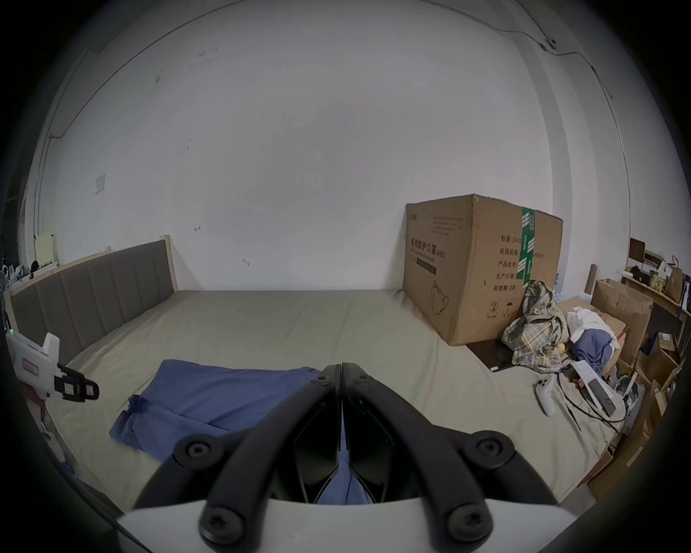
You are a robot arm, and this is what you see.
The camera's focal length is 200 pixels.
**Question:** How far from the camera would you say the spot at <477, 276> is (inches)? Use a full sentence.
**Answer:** Measured from the camera, the spot at <477, 276> is 20.8 inches away.

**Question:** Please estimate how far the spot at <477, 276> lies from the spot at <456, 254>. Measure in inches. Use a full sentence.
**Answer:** A straight line from the spot at <477, 276> to the spot at <456, 254> would be 3.9 inches long.

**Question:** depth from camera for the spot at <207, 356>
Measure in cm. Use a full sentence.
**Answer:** Relative to the camera, the spot at <207, 356> sits at a depth of 57.8 centimetres.

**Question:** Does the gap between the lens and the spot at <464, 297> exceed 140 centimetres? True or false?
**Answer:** False.

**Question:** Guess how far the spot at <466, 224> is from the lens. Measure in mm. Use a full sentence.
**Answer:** The spot at <466, 224> appears at a camera distance of 526 millimetres.

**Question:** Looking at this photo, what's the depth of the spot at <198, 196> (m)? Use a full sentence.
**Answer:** Relative to the camera, the spot at <198, 196> sits at a depth of 1.026 metres.

